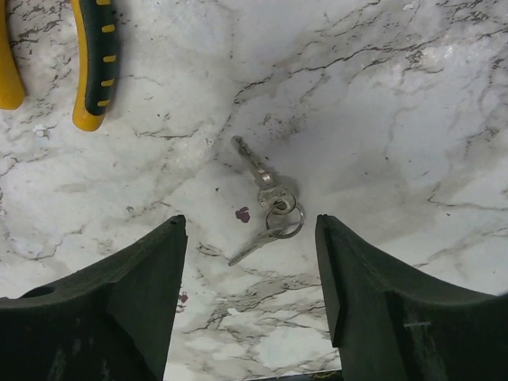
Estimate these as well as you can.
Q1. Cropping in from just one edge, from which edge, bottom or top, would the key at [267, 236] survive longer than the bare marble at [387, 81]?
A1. Top

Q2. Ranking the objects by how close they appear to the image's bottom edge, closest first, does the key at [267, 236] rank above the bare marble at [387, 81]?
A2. Yes

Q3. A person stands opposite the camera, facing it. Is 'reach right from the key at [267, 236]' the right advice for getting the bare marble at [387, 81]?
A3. No

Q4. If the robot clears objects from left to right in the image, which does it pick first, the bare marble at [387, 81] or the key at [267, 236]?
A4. The key

